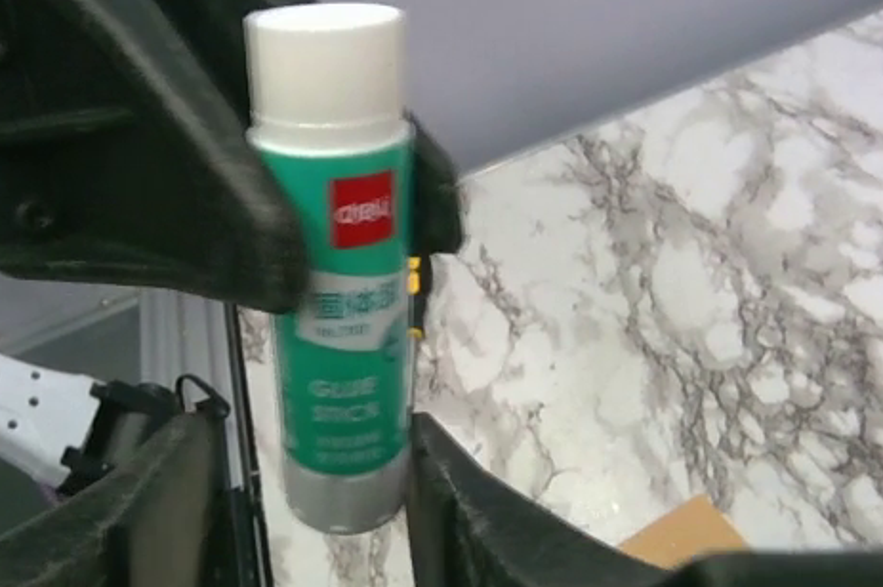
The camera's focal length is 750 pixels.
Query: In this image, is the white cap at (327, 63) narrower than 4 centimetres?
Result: yes
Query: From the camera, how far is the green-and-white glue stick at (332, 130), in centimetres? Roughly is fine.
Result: 8 centimetres or so.
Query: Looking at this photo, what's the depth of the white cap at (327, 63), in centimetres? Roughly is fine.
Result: It's about 8 centimetres away.
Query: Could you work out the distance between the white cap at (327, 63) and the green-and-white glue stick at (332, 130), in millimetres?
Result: 7 millimetres or so.
